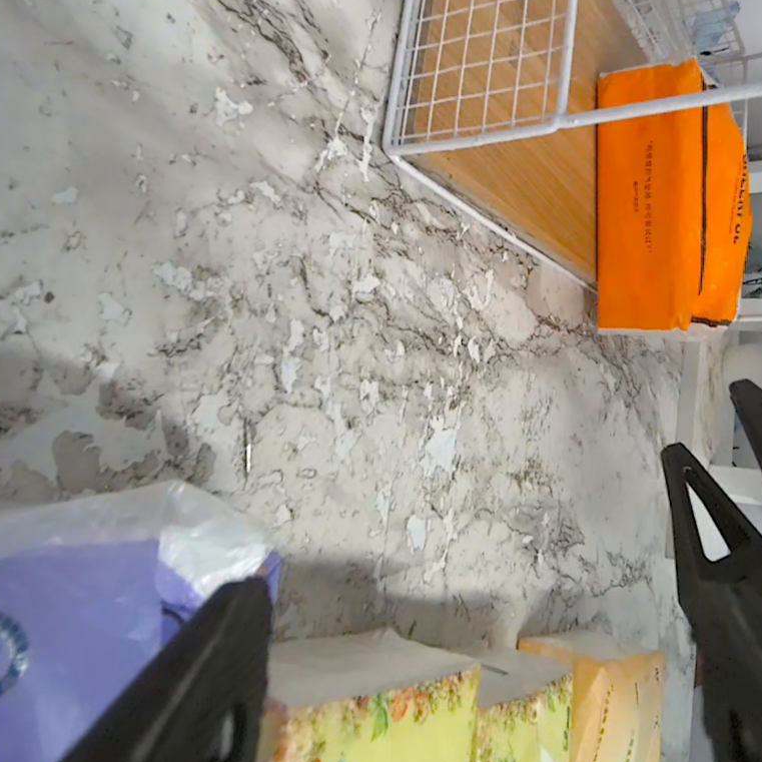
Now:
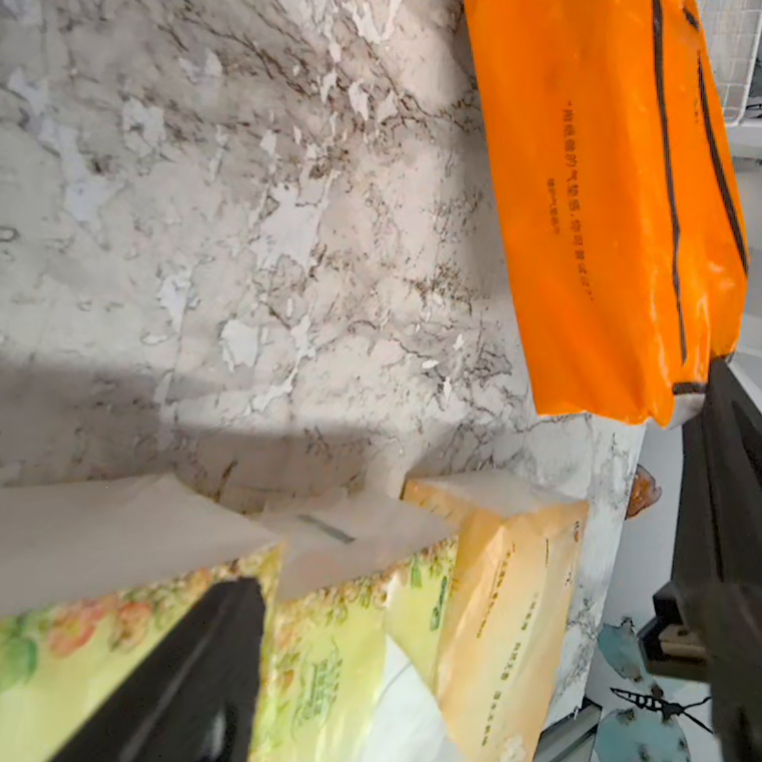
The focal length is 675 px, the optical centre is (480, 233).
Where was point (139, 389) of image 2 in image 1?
[367, 569]
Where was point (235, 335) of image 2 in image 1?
[414, 527]
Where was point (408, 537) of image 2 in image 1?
[539, 672]
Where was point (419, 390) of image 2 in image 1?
[521, 561]
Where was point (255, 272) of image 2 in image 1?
[422, 480]
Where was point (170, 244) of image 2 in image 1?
[381, 468]
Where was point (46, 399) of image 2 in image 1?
[325, 577]
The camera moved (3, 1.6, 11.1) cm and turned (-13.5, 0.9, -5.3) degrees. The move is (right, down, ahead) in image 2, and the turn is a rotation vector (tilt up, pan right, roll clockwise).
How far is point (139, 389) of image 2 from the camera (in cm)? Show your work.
Match in image 1: (367, 569)
Lens distortion: small, but non-square pixels can throw off triangulation
Estimated depth ≈ 17.2 cm
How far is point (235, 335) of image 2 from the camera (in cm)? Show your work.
Match in image 1: (414, 527)
Lens distortion: small, but non-square pixels can throw off triangulation
Estimated depth ≈ 19.6 cm
